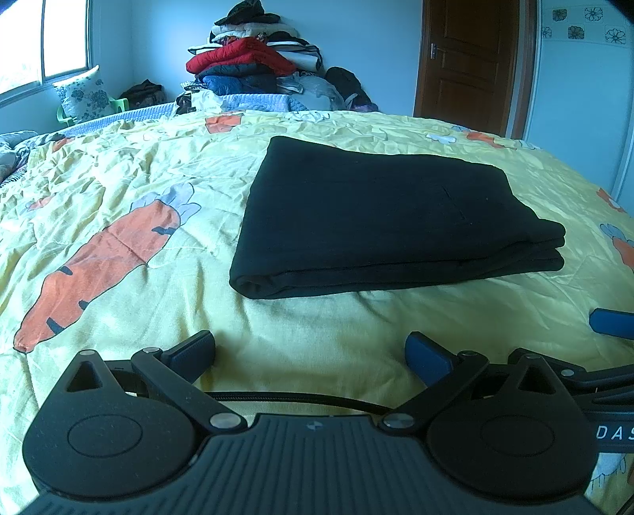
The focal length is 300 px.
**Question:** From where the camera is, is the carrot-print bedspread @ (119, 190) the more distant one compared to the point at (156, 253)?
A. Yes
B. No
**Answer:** A.

